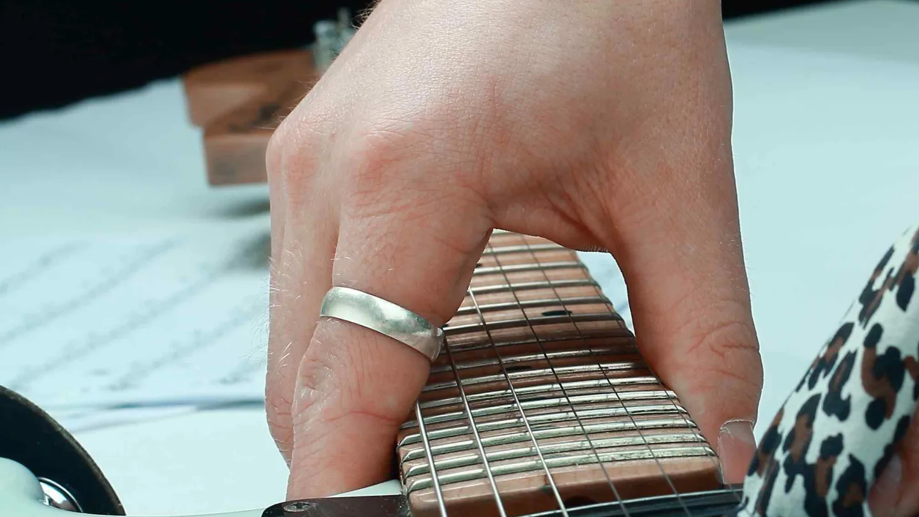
Which is farther from the spot the photo was taken from, point (176, 341) or the silver ring @ (384, 320)?
=> point (176, 341)
Find the depth of point (798, 310). Use m. Roughly is fine. Digits only.
=> 0.57
I need the actual distance from point (379, 409) to point (176, 341), not the on-screen one. Use m. Roughly is fine. Digits only.
=> 0.16
Is point (442, 134) at less than 0.3 m from the camera? (Y/N)
=> N.
Compute the depth of point (379, 409) in camera coordinates. Use m. Roughly is fine. Digits only.
=> 0.44
Please estimate how far point (798, 310) lies from the silver ring @ (384, 320). Use m. Roughly is fine. Digits only.
=> 0.14
